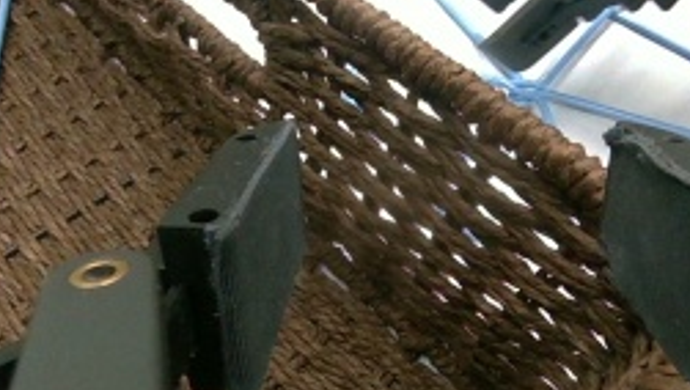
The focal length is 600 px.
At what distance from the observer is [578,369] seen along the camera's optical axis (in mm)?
150

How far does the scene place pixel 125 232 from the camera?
242mm

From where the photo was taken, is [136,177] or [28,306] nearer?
[28,306]

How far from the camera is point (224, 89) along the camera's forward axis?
8.92 inches

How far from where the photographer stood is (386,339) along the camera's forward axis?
0.718ft

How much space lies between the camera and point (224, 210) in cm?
8.2

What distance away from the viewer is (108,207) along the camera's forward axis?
0.250 meters

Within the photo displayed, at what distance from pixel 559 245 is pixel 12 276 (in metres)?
0.194

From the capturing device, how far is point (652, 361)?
0.094m

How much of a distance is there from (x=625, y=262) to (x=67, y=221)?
21.3 cm

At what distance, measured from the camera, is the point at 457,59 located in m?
0.322

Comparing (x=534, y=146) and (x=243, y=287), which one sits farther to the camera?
(x=534, y=146)

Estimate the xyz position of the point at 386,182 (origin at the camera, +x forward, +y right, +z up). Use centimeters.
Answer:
(18.0, 1.3, 0.4)

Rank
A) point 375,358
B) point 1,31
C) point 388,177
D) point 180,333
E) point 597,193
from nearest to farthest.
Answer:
point 180,333, point 597,193, point 388,177, point 375,358, point 1,31

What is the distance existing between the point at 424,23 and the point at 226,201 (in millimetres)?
280

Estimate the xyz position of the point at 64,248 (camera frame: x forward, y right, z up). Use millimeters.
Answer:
(237, -105, -21)

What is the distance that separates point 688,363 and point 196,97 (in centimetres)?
21.2

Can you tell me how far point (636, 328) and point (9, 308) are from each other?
0.674 ft

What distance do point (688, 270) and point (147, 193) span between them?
216 millimetres

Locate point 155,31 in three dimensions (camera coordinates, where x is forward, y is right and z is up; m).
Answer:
(0.245, -0.073, 0.064)

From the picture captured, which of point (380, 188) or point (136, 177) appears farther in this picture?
point (136, 177)

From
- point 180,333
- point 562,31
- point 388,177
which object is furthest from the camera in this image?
point 562,31

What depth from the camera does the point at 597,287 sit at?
5.29 inches
